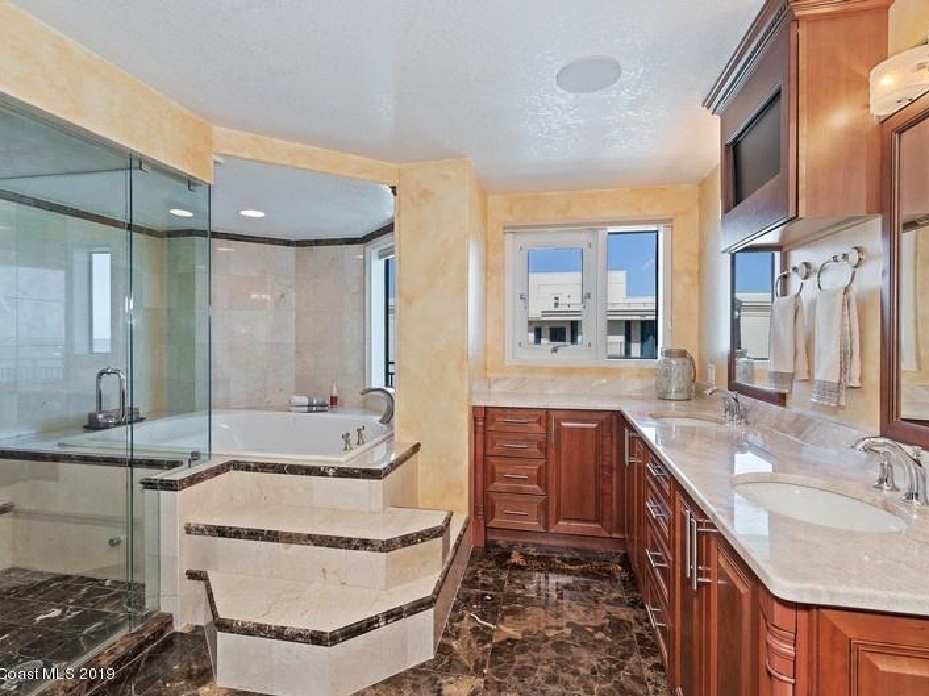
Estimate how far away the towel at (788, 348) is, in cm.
164.6
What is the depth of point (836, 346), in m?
1.321
